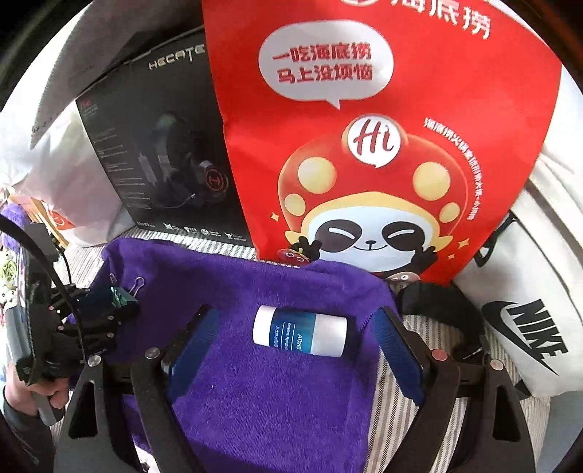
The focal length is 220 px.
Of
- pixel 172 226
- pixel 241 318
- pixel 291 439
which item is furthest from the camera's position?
pixel 172 226

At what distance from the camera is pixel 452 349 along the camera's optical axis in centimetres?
17.6

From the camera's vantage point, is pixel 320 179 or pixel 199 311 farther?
pixel 320 179

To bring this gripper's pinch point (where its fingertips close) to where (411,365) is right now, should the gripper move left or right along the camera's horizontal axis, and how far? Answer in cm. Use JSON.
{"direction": "right", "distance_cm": 4.2}

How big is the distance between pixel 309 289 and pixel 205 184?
0.14 m

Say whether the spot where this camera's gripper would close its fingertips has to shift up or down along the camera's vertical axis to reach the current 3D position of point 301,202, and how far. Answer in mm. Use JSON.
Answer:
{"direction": "up", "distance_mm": 70}

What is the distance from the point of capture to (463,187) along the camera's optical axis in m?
0.12

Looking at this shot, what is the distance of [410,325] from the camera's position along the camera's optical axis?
0.658 ft

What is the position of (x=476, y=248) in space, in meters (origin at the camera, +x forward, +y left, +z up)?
(0.159, -0.168, -0.001)

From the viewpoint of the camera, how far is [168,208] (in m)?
0.24

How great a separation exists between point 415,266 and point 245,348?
0.18 metres

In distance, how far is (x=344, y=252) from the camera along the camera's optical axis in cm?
19.4

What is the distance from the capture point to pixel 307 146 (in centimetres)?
13.3

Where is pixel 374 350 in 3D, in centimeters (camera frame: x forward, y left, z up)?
(15.8, -6.3, -8.3)

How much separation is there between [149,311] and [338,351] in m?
0.21

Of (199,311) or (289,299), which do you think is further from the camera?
(289,299)

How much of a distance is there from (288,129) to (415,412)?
0.26 metres

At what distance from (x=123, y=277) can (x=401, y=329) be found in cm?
30.7

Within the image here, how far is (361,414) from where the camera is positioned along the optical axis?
0.421ft

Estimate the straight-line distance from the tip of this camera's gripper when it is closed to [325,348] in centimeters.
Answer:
5.9

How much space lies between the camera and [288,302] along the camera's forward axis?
0.682ft

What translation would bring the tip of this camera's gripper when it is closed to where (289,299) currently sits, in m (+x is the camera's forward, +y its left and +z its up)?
(0.078, 0.008, -0.013)

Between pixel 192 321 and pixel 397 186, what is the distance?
144 mm

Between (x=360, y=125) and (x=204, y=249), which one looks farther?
(x=204, y=249)

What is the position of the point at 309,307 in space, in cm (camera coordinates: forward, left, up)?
(20.3, -1.2, -5.6)

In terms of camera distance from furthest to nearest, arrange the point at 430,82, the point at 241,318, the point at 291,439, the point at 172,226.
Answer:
the point at 172,226, the point at 241,318, the point at 291,439, the point at 430,82

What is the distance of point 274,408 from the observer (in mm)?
156
